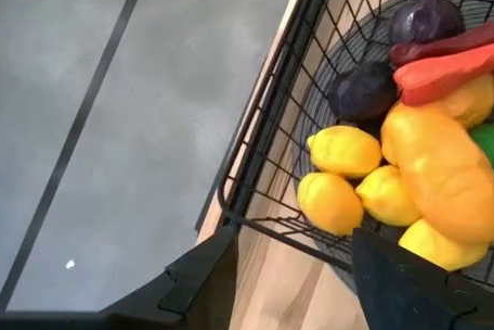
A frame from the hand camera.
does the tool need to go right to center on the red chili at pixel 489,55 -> Yes.
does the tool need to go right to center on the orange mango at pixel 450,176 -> Yes.
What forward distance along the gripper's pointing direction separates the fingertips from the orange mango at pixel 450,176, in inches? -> 5.3
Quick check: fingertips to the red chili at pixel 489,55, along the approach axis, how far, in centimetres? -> 18.5
